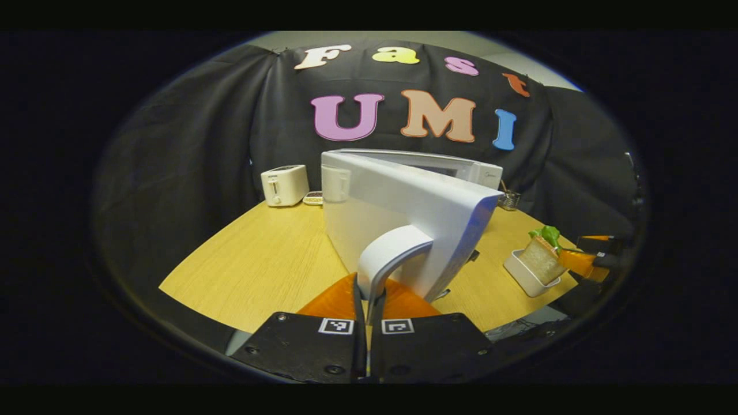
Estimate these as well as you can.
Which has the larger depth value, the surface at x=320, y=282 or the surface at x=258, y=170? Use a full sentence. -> Checking the surface at x=320, y=282 against the surface at x=258, y=170, the farther from the camera turns out to be the surface at x=258, y=170.
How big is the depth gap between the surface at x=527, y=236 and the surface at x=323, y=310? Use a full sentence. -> With the surface at x=323, y=310 set to zero depth, the surface at x=527, y=236 sits at 0.332 m.
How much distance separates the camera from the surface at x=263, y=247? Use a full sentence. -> The surface at x=263, y=247 lies at roughly 0.365 m from the camera.
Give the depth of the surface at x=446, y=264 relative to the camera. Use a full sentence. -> By my estimate, the surface at x=446, y=264 is 0.098 m from the camera.
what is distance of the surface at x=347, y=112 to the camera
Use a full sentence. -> Relative to the camera, the surface at x=347, y=112 sits at a depth of 0.663 m.
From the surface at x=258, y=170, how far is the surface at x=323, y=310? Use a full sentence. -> The estimated distance from the surface at x=323, y=310 to the surface at x=258, y=170 is 0.864 m.
